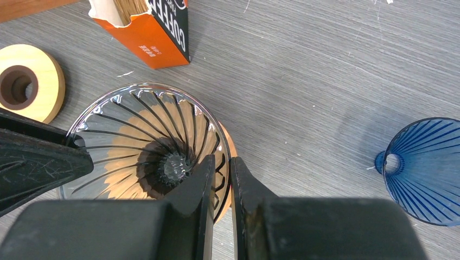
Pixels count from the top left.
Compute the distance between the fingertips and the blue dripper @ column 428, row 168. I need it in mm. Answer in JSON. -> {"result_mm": 235}
